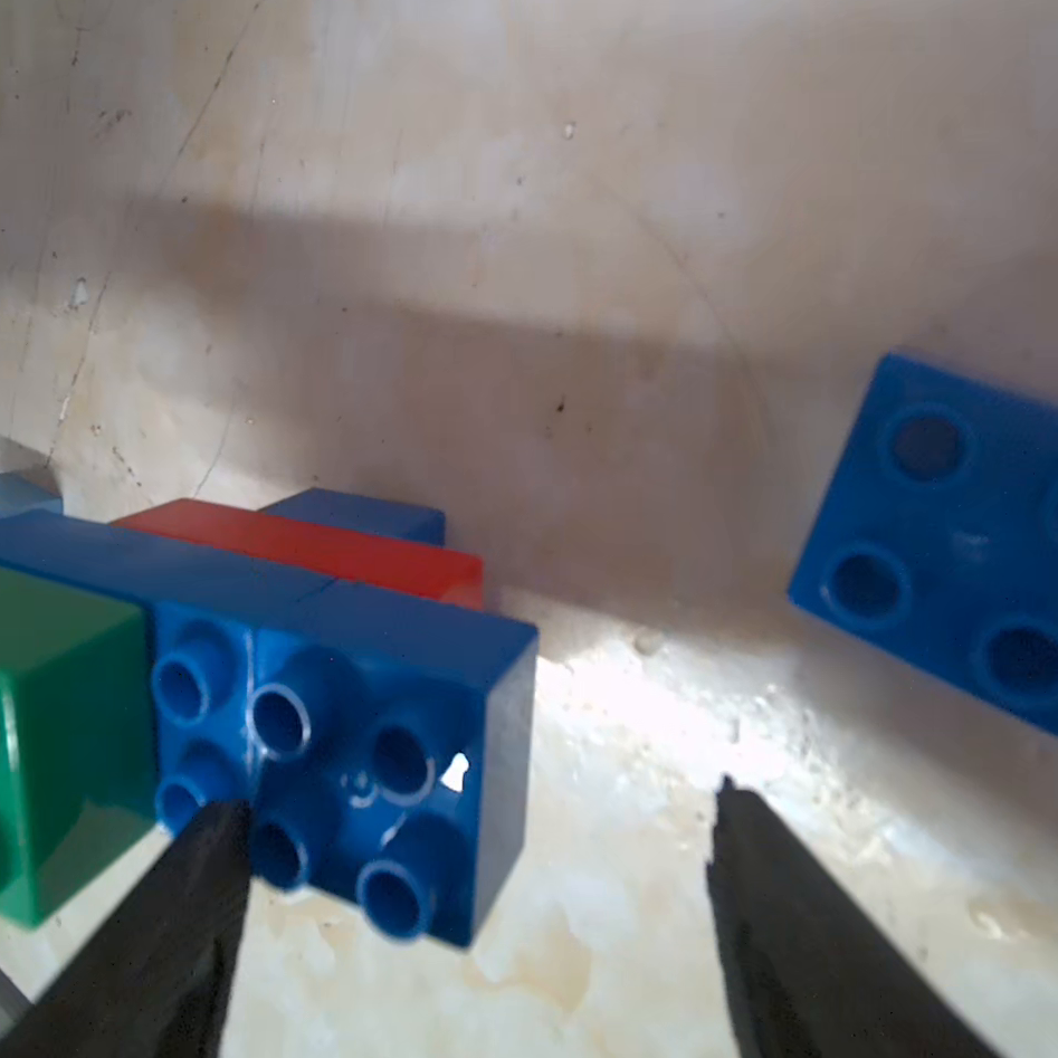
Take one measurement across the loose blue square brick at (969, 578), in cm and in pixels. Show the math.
True size ≈ 3.1 cm
Edge pixels: (923, 672), (1054, 406)
Apparent size = sqrt((1054 - 923)^2 + (672 - 406)^2) = 297 px
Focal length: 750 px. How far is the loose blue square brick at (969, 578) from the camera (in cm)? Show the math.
Depth = focal length * true size / apparent size = 750 * 3.1 / 297 = 7.8 cm
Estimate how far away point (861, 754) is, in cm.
11.4
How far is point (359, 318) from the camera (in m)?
0.156
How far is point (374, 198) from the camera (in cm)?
15.0
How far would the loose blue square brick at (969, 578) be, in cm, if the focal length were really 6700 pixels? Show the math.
Depth = focal length * true size / apparent size = 6700 * 3.1 / 297 = 69.9 cm
